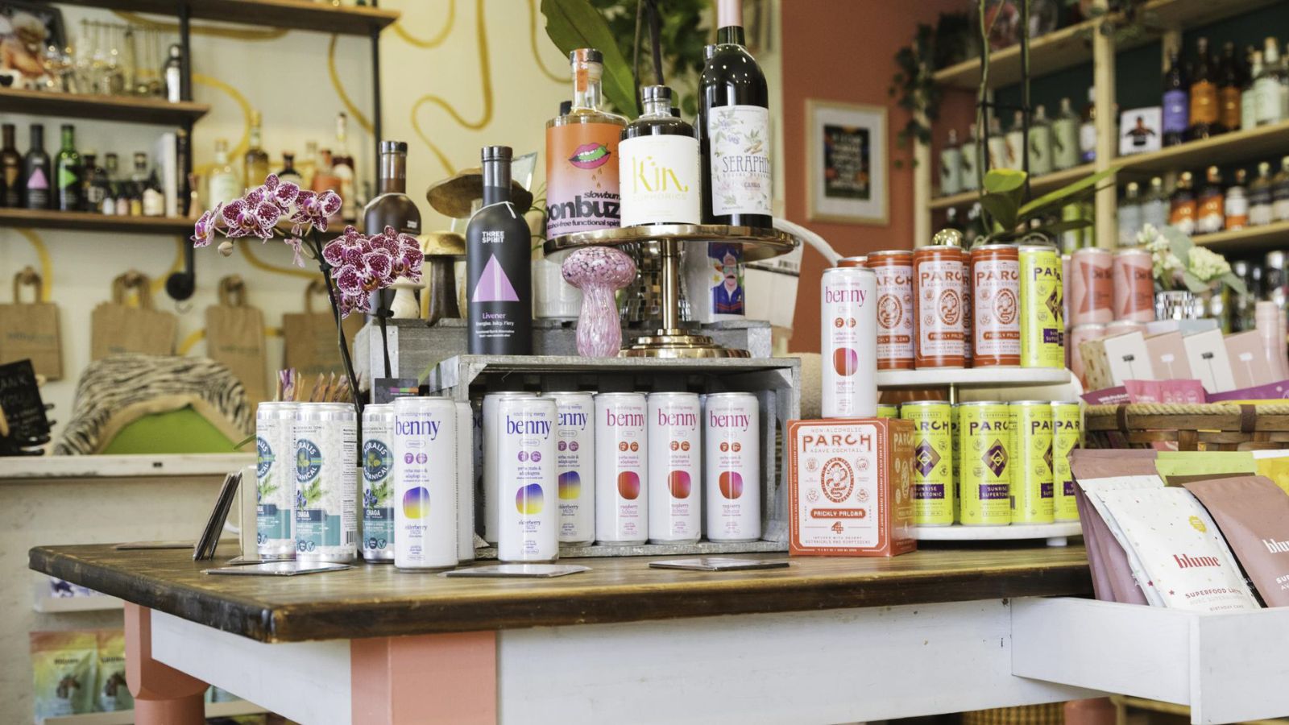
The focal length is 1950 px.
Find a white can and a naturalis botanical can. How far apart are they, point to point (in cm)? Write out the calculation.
White can: pixel (424, 482), depth ≈ 180.1 cm
Naturalis botanical can: pixel (326, 482), depth ≈ 187.9 cm
Difference across the image ≈ 10.3 cm
Depth difference = 187.9 - 180.1 = 7.8 cm
Total distance = √(difference across the image² + depth difference²) = √(10.3² + 7.8²) = 12.9 cm
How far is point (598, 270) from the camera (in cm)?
204.6
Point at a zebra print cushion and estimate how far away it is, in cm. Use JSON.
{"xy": [145, 388], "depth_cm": 375.3}
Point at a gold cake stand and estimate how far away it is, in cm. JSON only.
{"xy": [670, 274], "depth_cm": 210.5}
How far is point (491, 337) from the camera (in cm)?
199.7
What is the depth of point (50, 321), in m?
4.271
